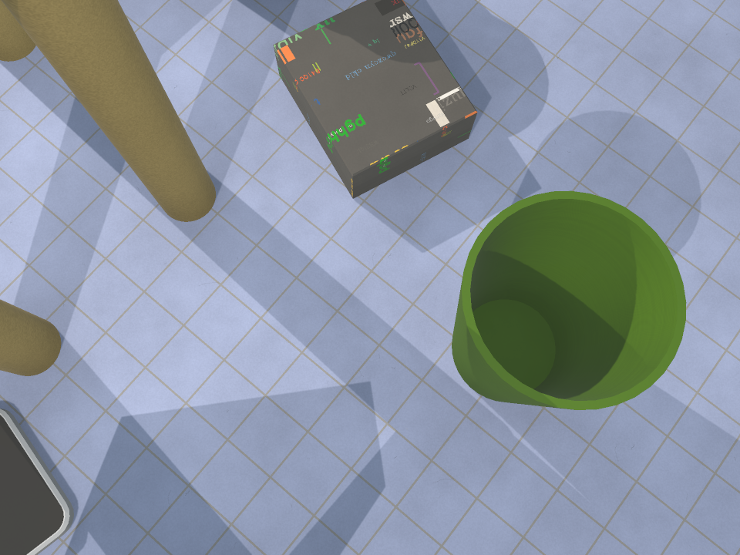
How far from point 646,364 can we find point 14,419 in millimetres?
284

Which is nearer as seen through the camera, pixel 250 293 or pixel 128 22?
pixel 128 22

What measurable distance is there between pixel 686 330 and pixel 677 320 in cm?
12.8

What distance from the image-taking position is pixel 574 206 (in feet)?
0.819

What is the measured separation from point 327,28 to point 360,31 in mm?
17

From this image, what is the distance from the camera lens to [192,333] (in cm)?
34.4

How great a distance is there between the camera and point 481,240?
0.240 meters

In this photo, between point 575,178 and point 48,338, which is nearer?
point 48,338

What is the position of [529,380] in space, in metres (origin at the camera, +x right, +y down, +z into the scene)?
(0.079, 0.051, 0.337)

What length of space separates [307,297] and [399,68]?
0.415 feet

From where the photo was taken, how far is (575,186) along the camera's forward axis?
0.368 metres

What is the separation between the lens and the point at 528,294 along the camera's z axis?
33.5 cm

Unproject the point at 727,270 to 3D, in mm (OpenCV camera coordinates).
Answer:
(187, -4, 358)

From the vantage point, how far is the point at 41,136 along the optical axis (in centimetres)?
37.0

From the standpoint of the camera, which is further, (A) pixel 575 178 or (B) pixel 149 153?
(A) pixel 575 178

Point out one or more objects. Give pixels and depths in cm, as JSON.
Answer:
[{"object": "box", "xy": [374, 92], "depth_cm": 34.6}]

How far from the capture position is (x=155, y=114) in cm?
26.2

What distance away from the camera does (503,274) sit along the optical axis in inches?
12.28
